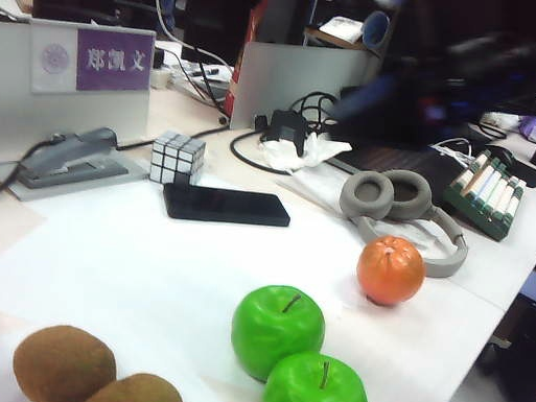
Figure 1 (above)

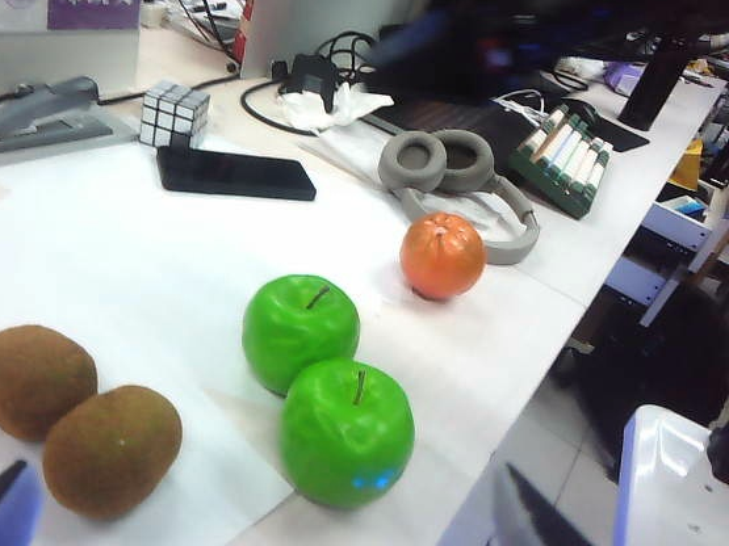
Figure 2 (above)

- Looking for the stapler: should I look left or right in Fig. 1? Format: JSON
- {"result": "left"}
